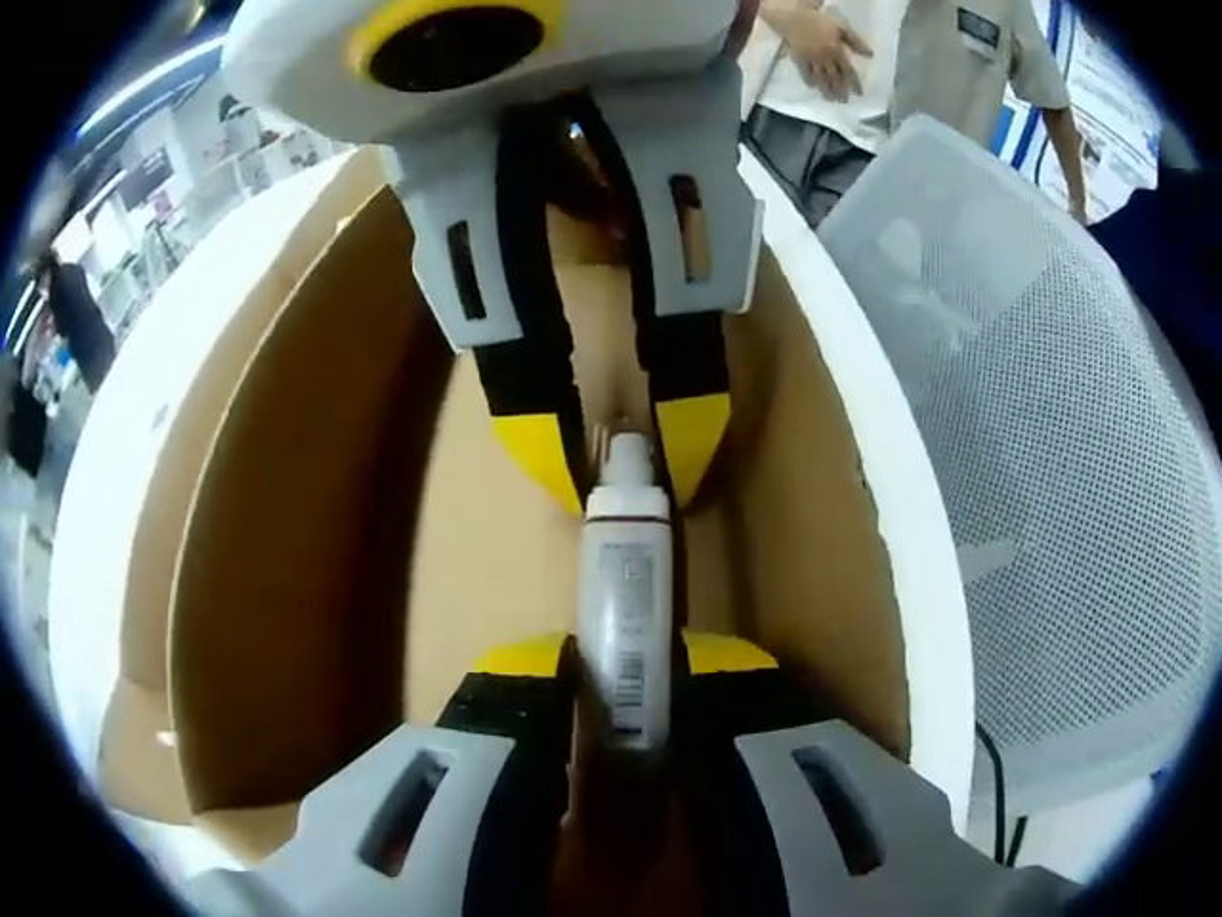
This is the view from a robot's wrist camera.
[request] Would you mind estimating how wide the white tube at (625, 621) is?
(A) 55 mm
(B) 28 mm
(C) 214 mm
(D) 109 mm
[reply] (B) 28 mm
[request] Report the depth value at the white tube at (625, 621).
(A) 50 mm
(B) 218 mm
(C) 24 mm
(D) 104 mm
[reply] (D) 104 mm
